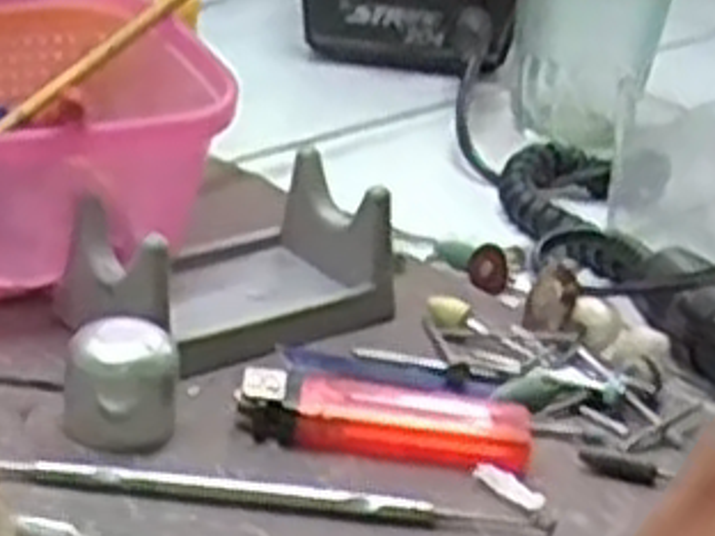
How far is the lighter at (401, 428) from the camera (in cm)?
39.7
